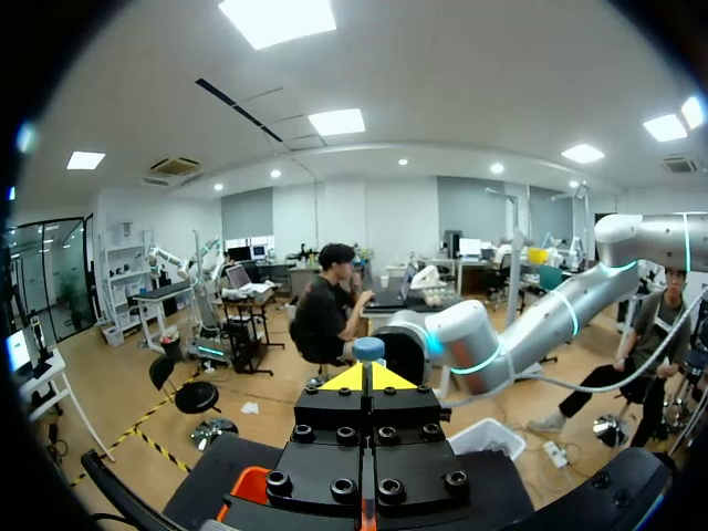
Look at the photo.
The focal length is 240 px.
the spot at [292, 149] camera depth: 3.1m
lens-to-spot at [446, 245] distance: 4.9m
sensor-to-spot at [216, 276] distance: 2.4m
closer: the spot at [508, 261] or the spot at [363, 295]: The spot at [363, 295]
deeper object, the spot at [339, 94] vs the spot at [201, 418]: The spot at [339, 94]
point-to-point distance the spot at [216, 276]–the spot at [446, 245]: 4.4m
